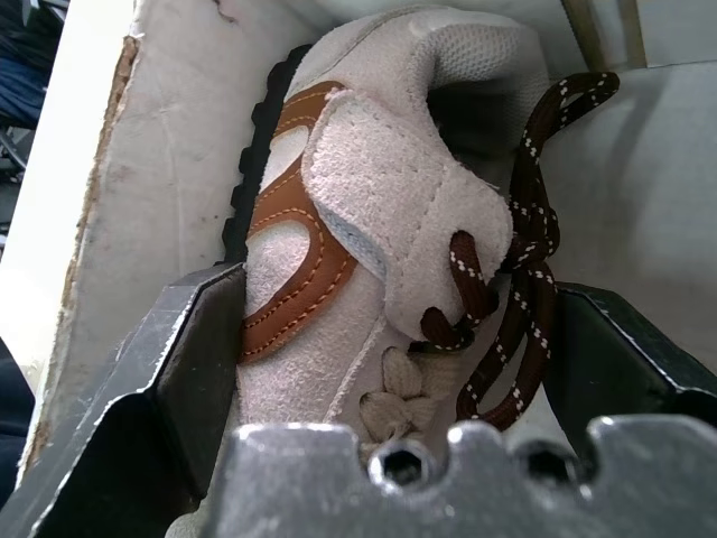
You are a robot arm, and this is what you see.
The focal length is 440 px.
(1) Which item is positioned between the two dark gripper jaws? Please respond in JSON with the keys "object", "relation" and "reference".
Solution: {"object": "shoe", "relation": "between", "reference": "gripper jaws"}
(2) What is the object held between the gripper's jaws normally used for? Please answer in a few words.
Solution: Wearing on a foot
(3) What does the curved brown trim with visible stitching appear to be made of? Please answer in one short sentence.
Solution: It appears to be made of leather or a leather-like material.
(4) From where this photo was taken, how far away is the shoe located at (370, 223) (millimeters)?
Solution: 78 millimetres
